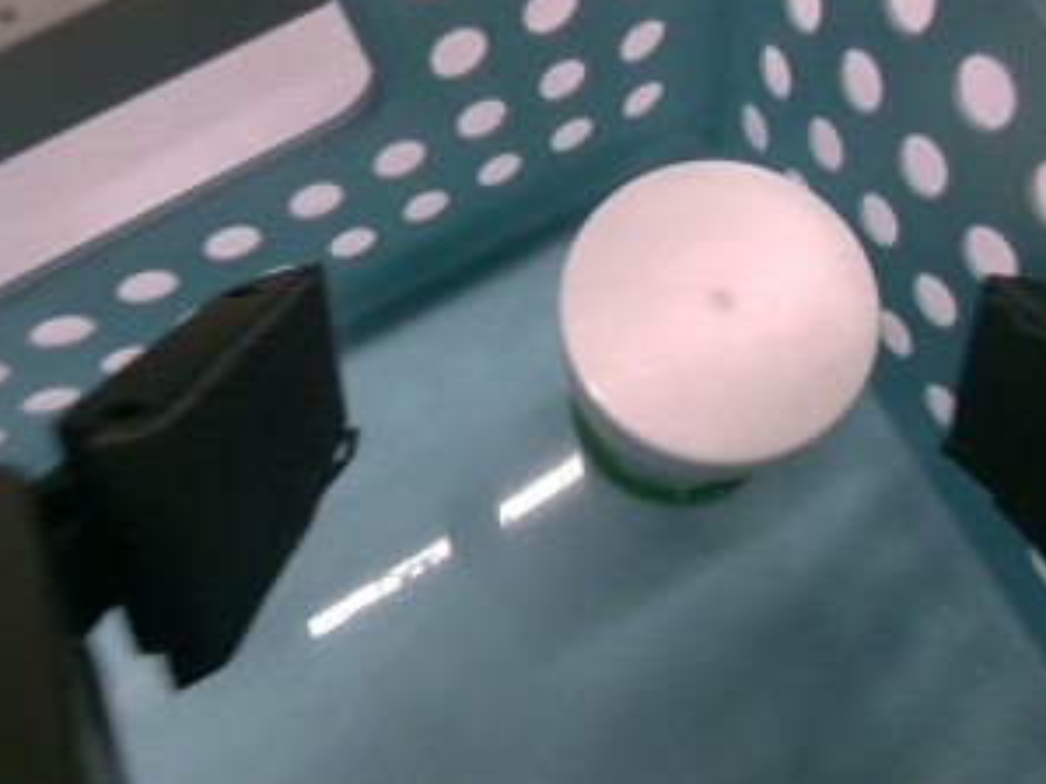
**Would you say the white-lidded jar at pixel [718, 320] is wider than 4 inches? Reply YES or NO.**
NO

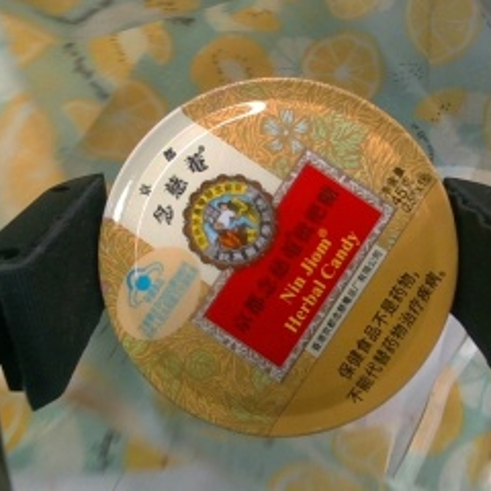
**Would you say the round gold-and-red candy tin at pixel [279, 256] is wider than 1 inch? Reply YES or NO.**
YES

